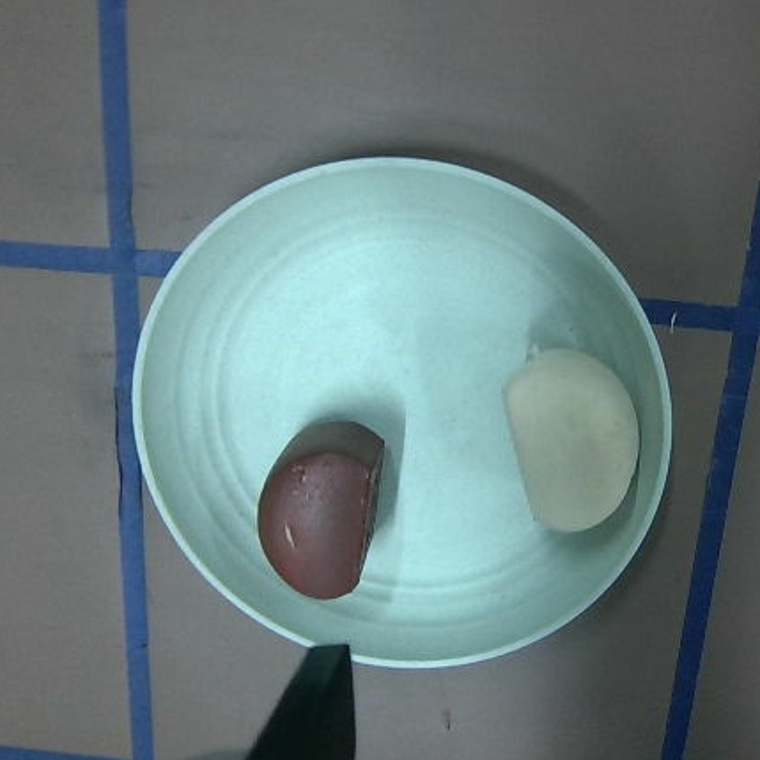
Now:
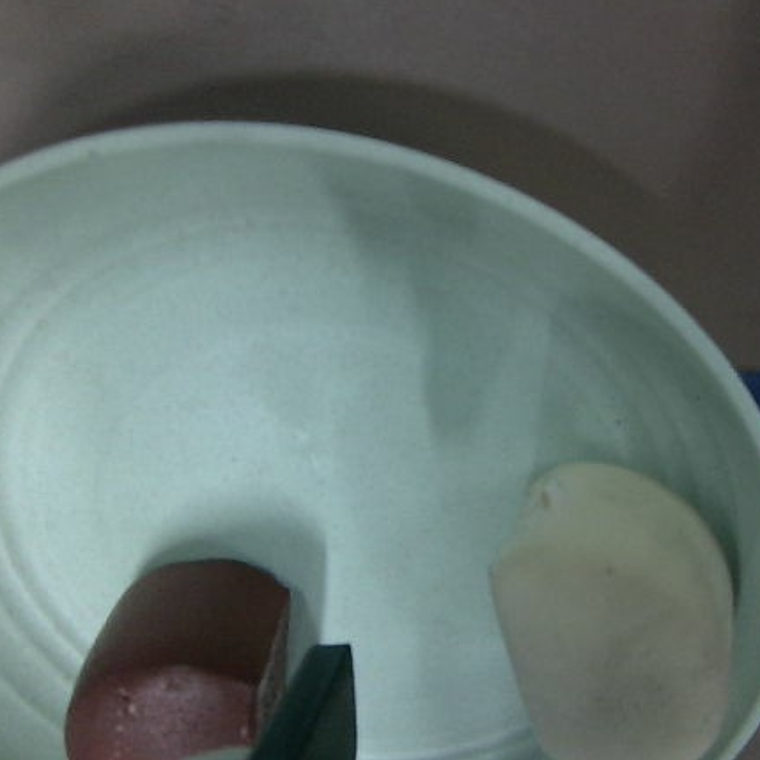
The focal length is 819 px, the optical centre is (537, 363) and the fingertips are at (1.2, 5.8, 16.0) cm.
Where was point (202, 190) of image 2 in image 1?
[360, 198]
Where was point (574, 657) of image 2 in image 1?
[547, 431]
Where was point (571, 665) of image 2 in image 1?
[546, 437]
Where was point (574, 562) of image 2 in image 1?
[546, 375]
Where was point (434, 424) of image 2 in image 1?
[471, 333]
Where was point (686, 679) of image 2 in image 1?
[607, 438]
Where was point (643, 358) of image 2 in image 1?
[581, 285]
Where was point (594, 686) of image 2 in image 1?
[558, 449]
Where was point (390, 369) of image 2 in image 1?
[447, 301]
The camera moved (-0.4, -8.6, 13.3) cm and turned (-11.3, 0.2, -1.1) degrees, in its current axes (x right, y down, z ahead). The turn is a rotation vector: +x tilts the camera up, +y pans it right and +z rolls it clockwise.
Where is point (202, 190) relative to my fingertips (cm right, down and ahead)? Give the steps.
Match in image 1: (360, 198)
Lens distortion: small
With the camera's turn undone = (360, 198) rotated by (11.3, -0.2, 1.1) degrees = (351, 17)
Shift in y = 17 − 190 = -173 px
Pixels from centre = 17 − 363 = -346 px
Depth = (focal length × move down − pixels from centre × move ahead) ÷ shift = (819 × (-8.6) − (-346) × 13.3) ÷ (-173) = (-7043.4 − (-4601.8)) ÷ (-173) = -2441.6 ÷ (-173) = 14.1 cm
Right of the camera = (x − centre x) × depth ÷ focal length = (202 − 537) × 14.1 ÷ 819 = -5.8 cm
Down from the camera = (y − centre y) × depth ÷ focal length = (190 − 363) × 14.1 ÷ 819 = -3.0 cm
Offset = (right, down, depth) − fingertips = (-5.8, -3.0, 14.1) − (1.2, 5.8, 16.0) = (-7.0, -8.8, -1.9) cm
Would the fingertips close on that exact spot? no
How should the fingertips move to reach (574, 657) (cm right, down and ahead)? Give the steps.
Match in image 1: (547, 431)
Lens distortion: small
With the camera's turn undone = (547, 431) rotated by (11.3, -0.2, 1.1) degrees = (544, 269)
Shift in y = 269 − 657 = -388 px
Pixels from centre = 269 − 363 = -94 px
Depth = (focal length × move down − pixels from centre × move ahead) ÷ shift = (819 × (-8.6) − (-94) × 13.3) ÷ (-388) = (-7043.4 − (-1250.2)) ÷ (-388) = -5793.2 ÷ (-388) = 14.9 cm
Right of the camera = (x − centre x) × depth ÷ focal length = (574 − 537) × 14.9 ÷ 819 = 0.7 cm
Down from the camera = (y − centre y) × depth ÷ focal length = (657 − 363) × 14.9 ÷ 819 = 5.3 cm
Offset = (right, down, depth) − fingertips = (0.7, 5.3, 14.9) − (1.2, 5.8, 16.0) = (-0.5, -0.5, -1.1) cm
Would the fingertips close on that exact spot? yes
